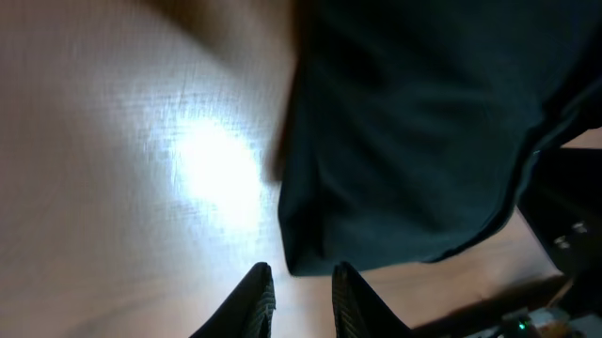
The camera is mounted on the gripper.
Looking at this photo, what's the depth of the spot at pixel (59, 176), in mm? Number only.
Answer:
128
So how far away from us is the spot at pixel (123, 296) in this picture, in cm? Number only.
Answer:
18.2
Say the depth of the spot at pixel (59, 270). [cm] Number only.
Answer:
15.7
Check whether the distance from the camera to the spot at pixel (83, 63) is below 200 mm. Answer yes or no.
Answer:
Yes.
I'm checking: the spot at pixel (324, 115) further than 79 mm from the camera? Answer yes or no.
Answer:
Yes.
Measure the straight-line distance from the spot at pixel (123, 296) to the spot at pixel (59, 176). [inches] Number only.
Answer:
3.6
